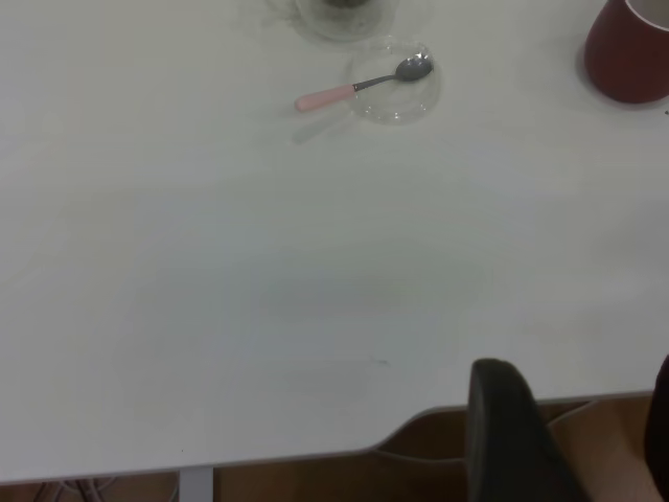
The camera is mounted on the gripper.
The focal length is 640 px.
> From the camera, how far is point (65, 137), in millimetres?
557 mm, roughly.
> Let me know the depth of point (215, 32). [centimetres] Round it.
61 cm, roughly.
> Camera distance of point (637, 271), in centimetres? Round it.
Estimated at 51 cm.
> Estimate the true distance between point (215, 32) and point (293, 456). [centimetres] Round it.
Roughly 39 cm in a straight line.
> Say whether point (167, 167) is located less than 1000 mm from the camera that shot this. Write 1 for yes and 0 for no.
1
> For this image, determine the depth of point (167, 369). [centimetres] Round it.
47 cm or so.
